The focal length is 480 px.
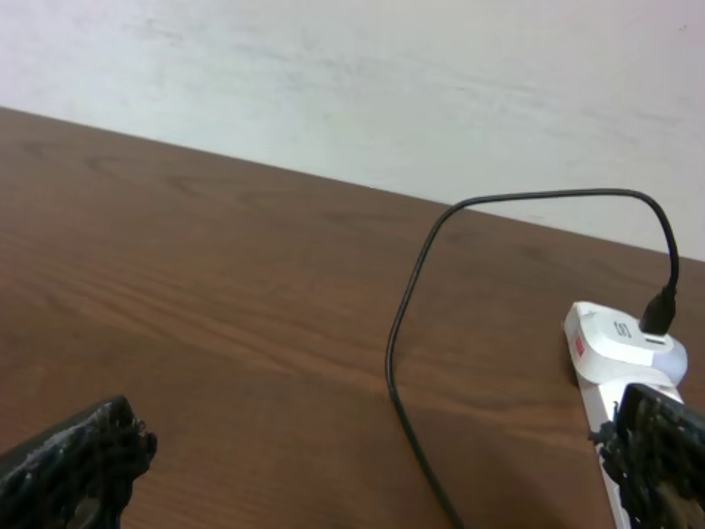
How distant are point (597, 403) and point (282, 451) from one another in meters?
0.21

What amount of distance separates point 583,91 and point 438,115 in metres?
0.16

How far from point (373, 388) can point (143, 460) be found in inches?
9.41

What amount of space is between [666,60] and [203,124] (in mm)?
535

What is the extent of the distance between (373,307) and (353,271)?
5.4 centimetres

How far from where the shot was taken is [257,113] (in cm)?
60.0

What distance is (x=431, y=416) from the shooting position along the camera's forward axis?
0.31m

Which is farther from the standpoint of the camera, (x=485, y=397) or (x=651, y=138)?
(x=651, y=138)

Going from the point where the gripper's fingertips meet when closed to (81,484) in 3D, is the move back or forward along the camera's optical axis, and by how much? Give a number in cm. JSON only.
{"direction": "back", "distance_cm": 2.2}

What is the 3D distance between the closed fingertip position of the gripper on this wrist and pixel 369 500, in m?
0.18

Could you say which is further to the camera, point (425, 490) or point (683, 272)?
point (683, 272)

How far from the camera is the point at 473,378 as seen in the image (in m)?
0.34

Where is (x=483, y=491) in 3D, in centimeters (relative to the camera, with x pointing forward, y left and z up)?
(26.7, -7.5, -12.8)

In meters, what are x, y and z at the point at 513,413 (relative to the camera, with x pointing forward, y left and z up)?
(0.315, -0.108, -0.100)

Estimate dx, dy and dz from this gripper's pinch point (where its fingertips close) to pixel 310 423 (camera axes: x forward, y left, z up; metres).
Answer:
(0.198, 0.028, -0.063)

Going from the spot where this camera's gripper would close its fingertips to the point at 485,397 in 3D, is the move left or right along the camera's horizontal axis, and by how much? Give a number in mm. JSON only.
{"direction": "right", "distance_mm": 89}

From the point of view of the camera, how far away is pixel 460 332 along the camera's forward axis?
38.0cm

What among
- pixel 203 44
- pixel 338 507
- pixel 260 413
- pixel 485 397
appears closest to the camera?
pixel 338 507

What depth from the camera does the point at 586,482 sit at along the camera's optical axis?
27.8cm

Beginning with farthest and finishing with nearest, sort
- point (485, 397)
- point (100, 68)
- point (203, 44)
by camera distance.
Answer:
point (100, 68) > point (203, 44) > point (485, 397)

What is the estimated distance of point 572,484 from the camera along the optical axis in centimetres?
27.6

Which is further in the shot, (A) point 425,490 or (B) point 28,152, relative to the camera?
(B) point 28,152

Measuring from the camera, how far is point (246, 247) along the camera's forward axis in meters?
0.45

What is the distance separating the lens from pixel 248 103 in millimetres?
596

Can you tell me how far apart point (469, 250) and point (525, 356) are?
0.514 feet

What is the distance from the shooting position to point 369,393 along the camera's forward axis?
318mm

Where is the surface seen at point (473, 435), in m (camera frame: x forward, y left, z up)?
(0.297, -0.076, -0.108)
